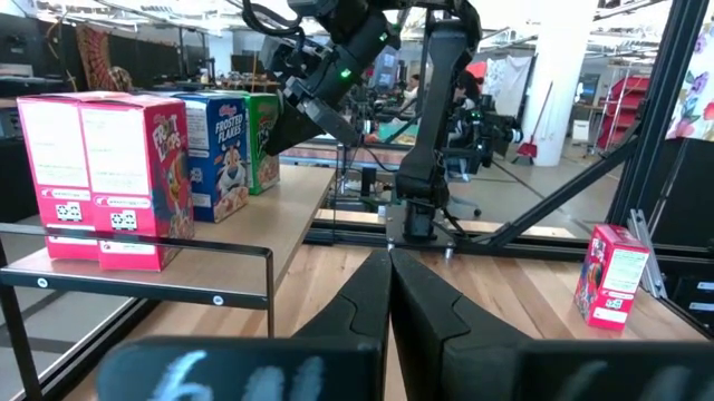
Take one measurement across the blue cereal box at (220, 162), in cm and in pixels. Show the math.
Physical size ≈ 12.5 cm
Edge pixels: (209, 92), (229, 214)
Size in pixels = √((229 - 209)² + (214 - 92)²) = 124 px
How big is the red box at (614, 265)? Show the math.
Physical size ≈ 13.7 cm
Edge pixels: (596, 326), (625, 228)
Size in pixels = √((625 - 596)² + (326 - 228)²) = 102 px
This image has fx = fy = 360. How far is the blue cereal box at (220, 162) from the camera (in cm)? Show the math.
Distance = focal length · physical size / size in pixels = 360 · 12.5 / 124 = 36.3 cm
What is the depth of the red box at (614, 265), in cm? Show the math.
Distance = focal length · physical size / size in pixels = 360 · 13.7 / 102 = 48.4 cm
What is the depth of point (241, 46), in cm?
443.6
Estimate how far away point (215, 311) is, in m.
0.47
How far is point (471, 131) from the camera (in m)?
1.85
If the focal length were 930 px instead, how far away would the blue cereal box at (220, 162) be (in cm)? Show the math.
Distance = focal length · physical size / size in pixels = 930 · 12.5 / 124 = 93.8 cm
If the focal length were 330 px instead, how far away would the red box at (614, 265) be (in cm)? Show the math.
Distance = focal length · physical size / size in pixels = 330 · 13.7 / 102 = 44.3 cm
